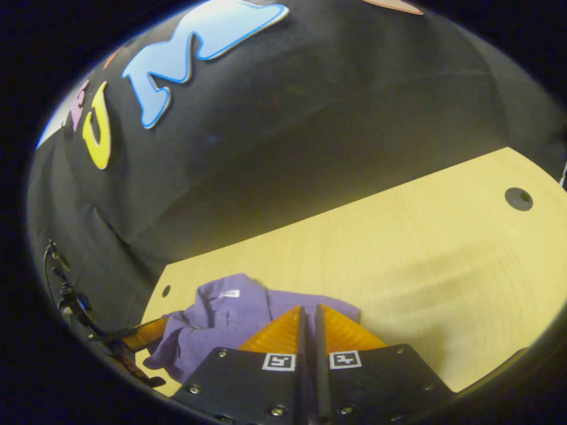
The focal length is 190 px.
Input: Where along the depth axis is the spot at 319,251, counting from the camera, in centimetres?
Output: 29.3 cm or so.
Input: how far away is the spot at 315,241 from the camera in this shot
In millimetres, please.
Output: About 318 mm from the camera.
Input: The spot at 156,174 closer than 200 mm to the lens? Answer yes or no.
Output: no
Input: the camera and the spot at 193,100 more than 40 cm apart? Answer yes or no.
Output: no
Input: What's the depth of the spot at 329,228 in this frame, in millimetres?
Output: It's 322 mm away.
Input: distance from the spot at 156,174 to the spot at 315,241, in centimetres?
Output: 39.2 cm
